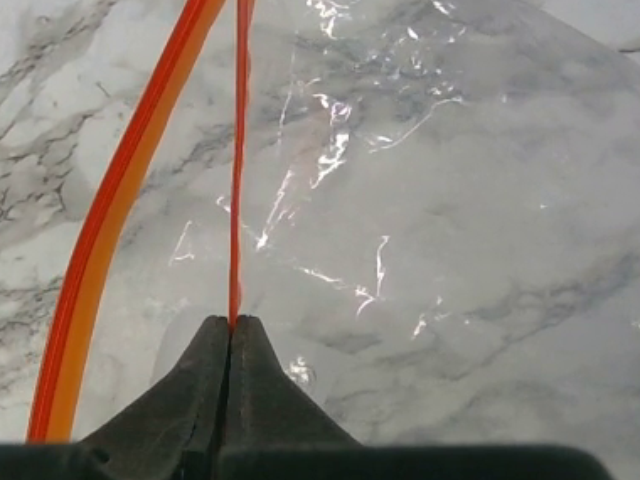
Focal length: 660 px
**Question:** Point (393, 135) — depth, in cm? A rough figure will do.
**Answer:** Close to 32 centimeters.

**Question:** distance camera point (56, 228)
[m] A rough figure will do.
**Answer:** I'd estimate 0.32 meters.

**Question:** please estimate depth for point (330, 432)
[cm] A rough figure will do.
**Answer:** The camera is 8 centimeters from point (330, 432).

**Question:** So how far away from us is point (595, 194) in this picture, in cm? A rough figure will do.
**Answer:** Depth: 32 centimeters.

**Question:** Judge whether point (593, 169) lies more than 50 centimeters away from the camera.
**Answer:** no

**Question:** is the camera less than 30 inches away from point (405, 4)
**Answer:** yes

